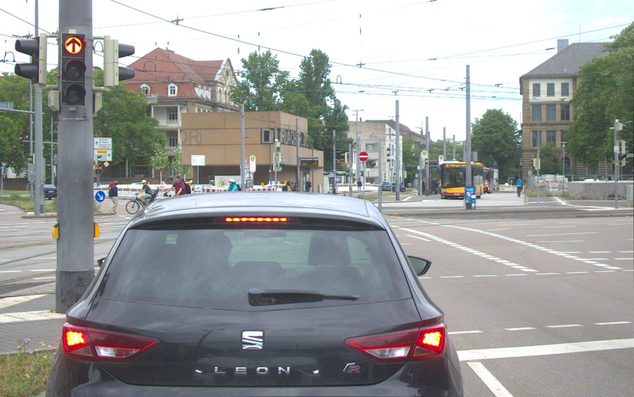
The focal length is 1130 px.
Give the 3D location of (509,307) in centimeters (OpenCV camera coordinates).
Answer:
(249, 143, 1448)

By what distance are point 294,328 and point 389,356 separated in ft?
1.23

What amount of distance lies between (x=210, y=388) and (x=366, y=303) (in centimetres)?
66

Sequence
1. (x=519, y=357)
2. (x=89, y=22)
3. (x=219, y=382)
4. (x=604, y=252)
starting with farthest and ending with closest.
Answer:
1. (x=604, y=252)
2. (x=89, y=22)
3. (x=519, y=357)
4. (x=219, y=382)

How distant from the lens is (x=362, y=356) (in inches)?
167

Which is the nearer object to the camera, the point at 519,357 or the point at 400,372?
the point at 400,372

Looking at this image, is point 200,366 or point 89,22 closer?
point 200,366

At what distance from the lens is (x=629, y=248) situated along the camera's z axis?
88.0 feet

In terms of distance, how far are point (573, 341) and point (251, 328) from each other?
7472 mm

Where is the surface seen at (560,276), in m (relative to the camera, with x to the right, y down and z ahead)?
(4.29, 1.41, 19.75)

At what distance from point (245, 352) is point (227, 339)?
0.29 feet

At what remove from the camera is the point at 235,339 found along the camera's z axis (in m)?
4.23

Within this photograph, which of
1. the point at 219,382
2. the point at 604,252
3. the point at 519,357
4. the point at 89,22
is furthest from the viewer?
the point at 604,252

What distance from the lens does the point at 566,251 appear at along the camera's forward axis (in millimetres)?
25810

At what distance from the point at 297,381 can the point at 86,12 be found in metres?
9.52

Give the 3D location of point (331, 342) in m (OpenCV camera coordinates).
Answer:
(0.06, 0.54, 4.19)

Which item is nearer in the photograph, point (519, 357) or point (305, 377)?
point (305, 377)

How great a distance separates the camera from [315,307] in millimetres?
4426

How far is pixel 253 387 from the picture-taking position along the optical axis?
419 centimetres

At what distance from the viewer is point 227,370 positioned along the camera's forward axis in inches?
163

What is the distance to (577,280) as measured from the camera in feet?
62.3

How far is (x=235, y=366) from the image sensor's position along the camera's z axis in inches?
162

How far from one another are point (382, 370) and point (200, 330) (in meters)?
0.72
